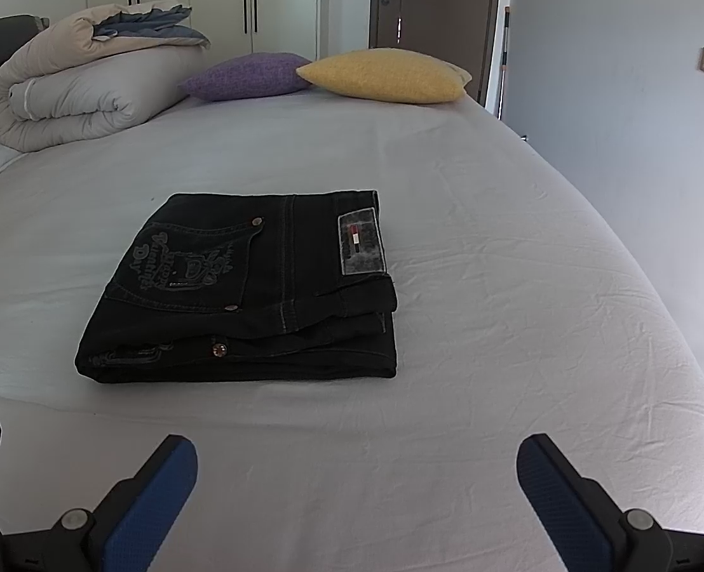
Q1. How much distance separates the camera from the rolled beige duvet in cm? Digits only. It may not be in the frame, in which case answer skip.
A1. 86.4

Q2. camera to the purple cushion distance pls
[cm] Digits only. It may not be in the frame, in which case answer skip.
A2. 104.5

